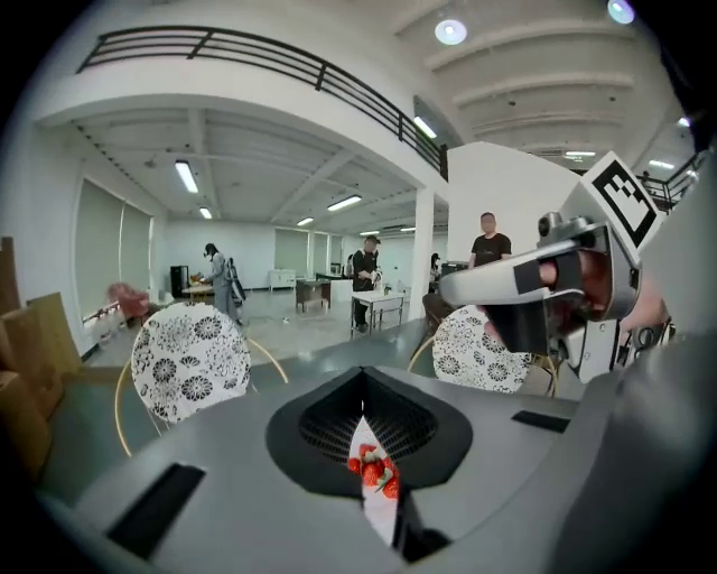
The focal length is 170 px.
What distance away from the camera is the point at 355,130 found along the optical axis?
4.987 ft

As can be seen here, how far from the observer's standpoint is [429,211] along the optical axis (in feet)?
8.917

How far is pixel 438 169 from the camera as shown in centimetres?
299.6

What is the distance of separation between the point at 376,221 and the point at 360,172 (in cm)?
256.4

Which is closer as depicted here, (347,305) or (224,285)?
(224,285)

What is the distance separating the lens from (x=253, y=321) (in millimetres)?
2871

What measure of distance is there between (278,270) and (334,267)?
1.856 metres

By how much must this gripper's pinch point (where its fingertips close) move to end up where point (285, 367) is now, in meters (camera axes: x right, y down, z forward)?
(-0.634, 0.635, 1.161)

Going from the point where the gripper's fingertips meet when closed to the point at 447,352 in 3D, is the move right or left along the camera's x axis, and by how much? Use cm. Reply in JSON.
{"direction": "right", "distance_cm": 36.0}

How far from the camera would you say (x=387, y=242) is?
218.50 inches

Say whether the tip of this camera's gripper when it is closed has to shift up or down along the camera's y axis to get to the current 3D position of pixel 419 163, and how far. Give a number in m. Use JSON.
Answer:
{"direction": "up", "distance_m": 2.045}

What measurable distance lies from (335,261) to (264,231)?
2543 millimetres

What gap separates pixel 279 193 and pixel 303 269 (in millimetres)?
2684

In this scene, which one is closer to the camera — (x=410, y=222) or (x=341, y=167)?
(x=341, y=167)

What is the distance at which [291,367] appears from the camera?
4.212 ft

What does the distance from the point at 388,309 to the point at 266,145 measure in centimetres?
287.7

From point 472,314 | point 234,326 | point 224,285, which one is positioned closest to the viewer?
point 234,326

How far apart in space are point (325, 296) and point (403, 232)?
125.72 inches

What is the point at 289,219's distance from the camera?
497.5 centimetres

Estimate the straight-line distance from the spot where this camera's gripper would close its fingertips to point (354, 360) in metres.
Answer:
1.478

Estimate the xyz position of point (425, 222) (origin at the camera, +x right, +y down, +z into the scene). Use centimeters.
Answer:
(114.8, -110.5, 277.3)

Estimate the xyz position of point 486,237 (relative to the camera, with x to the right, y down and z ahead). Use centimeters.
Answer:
(150.9, -57.3, 170.1)

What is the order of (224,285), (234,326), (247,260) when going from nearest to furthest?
(234,326)
(224,285)
(247,260)

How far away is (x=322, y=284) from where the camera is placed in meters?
4.006

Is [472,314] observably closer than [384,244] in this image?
Yes

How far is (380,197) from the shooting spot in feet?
12.324

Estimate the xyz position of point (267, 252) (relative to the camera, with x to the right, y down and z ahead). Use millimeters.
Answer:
(-3037, -1063, 5099)
